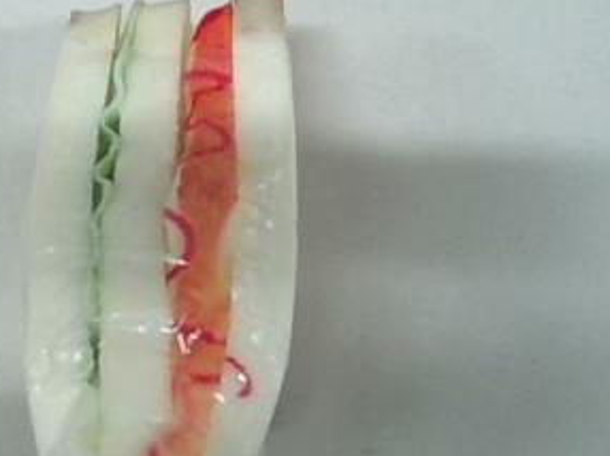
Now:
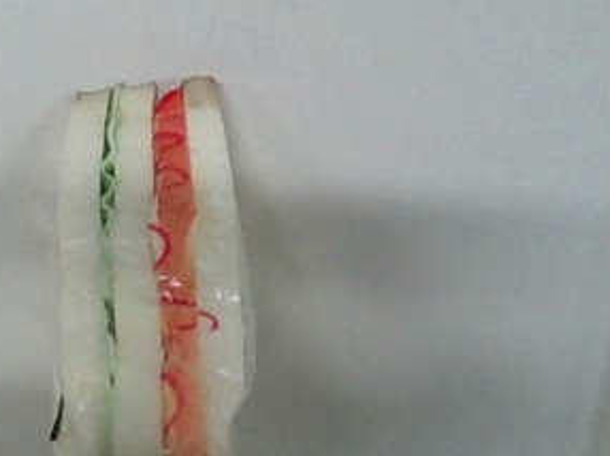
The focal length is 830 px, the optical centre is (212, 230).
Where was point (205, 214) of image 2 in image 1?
moved
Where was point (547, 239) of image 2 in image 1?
out of view
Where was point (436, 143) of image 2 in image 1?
[603, 88]
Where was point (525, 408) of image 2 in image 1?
out of view
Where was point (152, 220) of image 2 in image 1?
moved
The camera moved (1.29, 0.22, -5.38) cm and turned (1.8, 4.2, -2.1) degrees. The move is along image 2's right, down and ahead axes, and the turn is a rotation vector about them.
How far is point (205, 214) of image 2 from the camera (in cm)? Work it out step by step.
Match in image 1: it moved, so can't triangulate
Estimated depth: about 22.8 cm
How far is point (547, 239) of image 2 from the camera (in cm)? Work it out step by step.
Match in image 1: out of view, so can't triangulate
Estimated depth: about 29.1 cm
